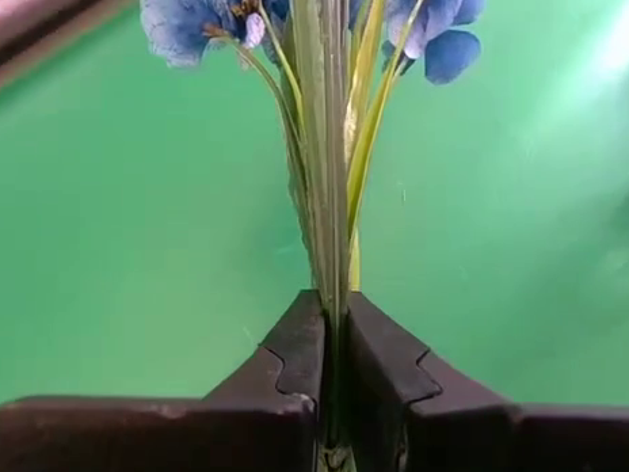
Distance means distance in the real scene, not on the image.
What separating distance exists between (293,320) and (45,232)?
0.185m

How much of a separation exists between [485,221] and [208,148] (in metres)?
0.158

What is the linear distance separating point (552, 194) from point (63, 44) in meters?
0.305

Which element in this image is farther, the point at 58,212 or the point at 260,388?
the point at 58,212

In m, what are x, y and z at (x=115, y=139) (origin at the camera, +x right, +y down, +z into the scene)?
(-0.112, -0.055, 0.238)

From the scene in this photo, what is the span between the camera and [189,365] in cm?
19.7

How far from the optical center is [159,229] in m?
0.221

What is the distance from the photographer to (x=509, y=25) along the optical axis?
0.307m

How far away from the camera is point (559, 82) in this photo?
0.959 ft

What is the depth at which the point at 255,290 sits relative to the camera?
215 millimetres

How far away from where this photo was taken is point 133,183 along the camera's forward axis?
0.229 meters

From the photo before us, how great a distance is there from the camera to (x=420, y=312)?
220mm

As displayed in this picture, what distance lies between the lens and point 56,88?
24.7cm

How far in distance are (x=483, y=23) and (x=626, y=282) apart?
0.611ft

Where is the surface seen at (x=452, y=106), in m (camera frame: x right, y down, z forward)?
(0.083, -0.079, 0.274)

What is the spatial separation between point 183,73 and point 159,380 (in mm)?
178

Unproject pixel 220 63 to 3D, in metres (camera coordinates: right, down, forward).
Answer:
(-0.059, -0.107, 0.267)

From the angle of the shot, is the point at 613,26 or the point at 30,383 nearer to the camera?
the point at 30,383

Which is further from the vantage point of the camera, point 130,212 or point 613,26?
point 613,26

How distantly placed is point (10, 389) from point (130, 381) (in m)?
0.053

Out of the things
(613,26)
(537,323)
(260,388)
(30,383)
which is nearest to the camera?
(260,388)

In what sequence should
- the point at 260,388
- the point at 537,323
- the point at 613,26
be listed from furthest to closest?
the point at 613,26 > the point at 537,323 > the point at 260,388

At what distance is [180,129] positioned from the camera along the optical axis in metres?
0.245
